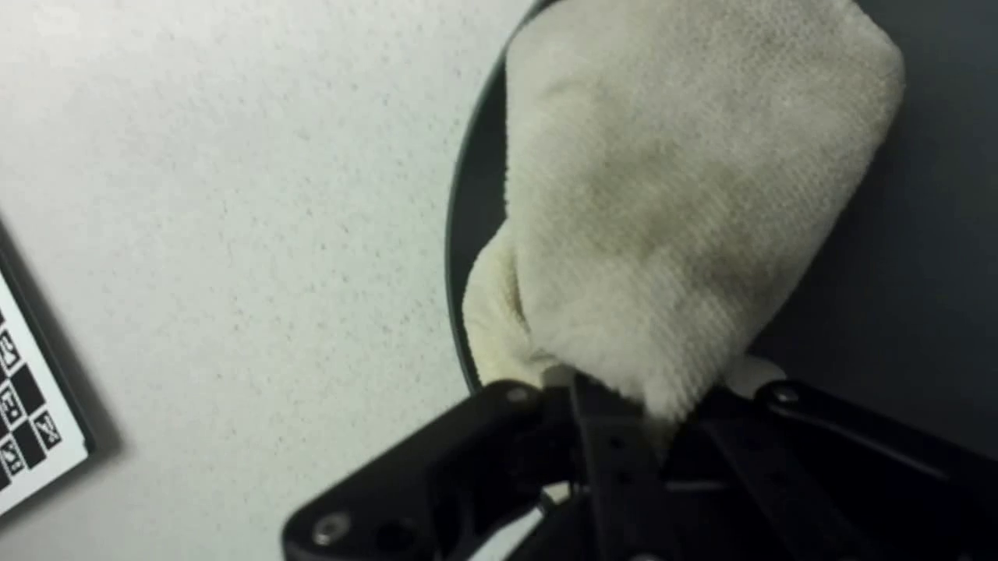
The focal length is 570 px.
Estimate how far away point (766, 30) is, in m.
0.130
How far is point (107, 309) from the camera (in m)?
0.353
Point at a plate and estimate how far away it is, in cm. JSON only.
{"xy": [913, 288], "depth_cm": 18.0}
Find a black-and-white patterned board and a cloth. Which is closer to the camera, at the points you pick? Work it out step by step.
Black-and-white patterned board: at (30, 406), depth ≈ 38.8 cm
Cloth: at (686, 179), depth ≈ 12.6 cm
Depths: 12.6 < 38.8
Closer to the camera: cloth
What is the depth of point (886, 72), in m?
0.129
